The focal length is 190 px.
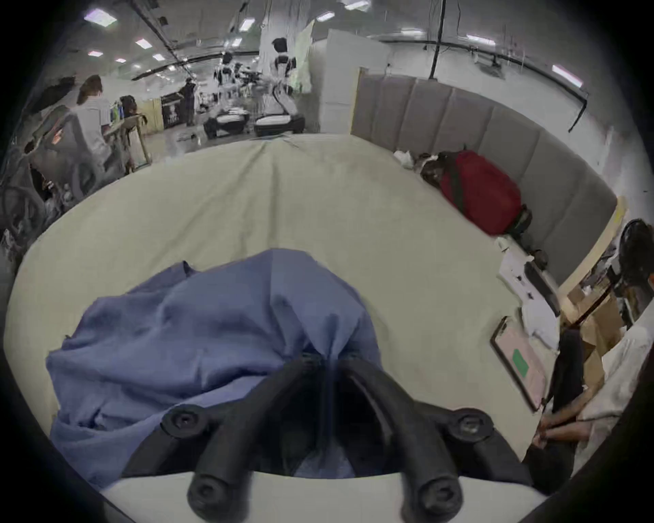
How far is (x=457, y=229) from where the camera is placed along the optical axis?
36.9cm

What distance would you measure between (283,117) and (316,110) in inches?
22.63

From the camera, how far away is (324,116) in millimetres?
2332

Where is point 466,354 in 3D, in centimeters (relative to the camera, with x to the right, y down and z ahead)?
(17.1, 11.4, 18.2)

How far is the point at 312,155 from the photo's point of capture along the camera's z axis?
54.3 cm

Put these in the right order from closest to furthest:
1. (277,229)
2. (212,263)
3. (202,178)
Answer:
(212,263) < (277,229) < (202,178)

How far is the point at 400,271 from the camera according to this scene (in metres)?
0.260

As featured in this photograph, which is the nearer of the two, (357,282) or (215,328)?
(215,328)

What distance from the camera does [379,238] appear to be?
0.302 metres

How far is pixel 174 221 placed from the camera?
0.269 m

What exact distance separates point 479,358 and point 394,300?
14.3 cm

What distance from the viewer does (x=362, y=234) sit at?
0.987 feet

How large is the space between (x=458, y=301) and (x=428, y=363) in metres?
0.114

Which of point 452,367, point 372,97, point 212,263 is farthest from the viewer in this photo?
point 372,97

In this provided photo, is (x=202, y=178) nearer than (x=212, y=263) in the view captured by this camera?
No

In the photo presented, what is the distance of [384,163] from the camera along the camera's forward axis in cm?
58.0

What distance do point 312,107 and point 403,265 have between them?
325.3 centimetres

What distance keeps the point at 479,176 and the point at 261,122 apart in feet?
8.837

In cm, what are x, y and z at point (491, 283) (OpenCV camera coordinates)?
(30.0, 3.9, 27.1)

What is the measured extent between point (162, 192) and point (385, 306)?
1.736 ft

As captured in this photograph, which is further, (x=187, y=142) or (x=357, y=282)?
(x=187, y=142)

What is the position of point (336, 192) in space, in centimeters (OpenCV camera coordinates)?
(1.9, -14.4, 38.4)

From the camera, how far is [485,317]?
22.1 cm
